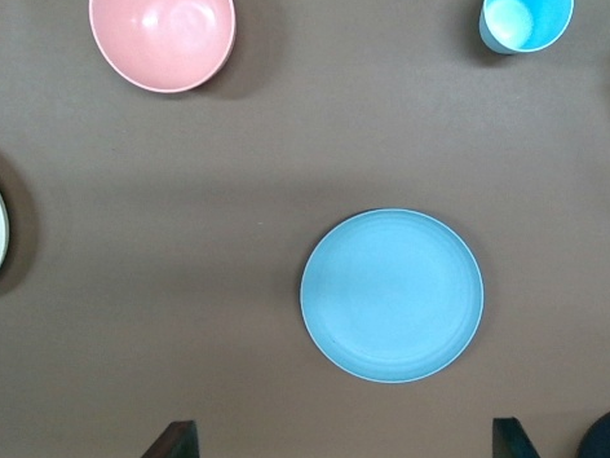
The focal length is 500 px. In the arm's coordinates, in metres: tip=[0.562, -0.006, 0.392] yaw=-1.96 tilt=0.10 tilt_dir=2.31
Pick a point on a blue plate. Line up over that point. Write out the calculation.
Blue plate: pixel (393, 286)
Where the gripper would land: (382, 224)
Gap right in the picture ≈ 0.011 m
Gap up in the picture ≈ -0.072 m
Picture right, in the arm's axes = (cos(yaw), sin(yaw)) = (cos(-1.96), sin(-1.96)) = (-0.379, -0.925)
Picture up, in the arm's axes = (-sin(yaw), cos(yaw)) = (0.925, -0.379)
Move = gap right × picture right + gap up × picture up = 0.011 × (-0.379, -0.925) + (-0.072) × (0.925, -0.379) = (-0.071, 0.017) m
Goal = tip + move = (0.562, -0.006) + (-0.071, 0.017) = (0.491, 0.011) m
Distance to move = √((-0.071)² + 0.017²) = 0.073 m
Lined up to begin with (within 0.02 m)? 0.073 ≥ 0.02, so no
